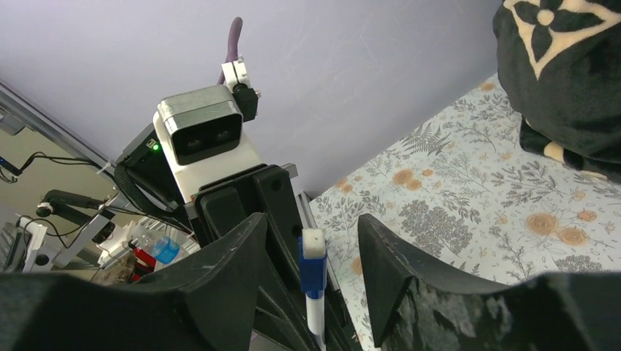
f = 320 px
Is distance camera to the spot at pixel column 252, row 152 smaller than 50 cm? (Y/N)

Y

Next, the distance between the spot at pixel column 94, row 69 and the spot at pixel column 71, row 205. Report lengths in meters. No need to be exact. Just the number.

0.82

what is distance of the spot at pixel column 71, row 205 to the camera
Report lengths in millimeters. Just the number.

1189

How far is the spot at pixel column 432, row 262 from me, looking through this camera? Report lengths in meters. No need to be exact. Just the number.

0.09

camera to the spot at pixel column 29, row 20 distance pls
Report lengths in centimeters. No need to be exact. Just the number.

55

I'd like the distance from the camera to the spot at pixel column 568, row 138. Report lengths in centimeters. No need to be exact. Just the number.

46

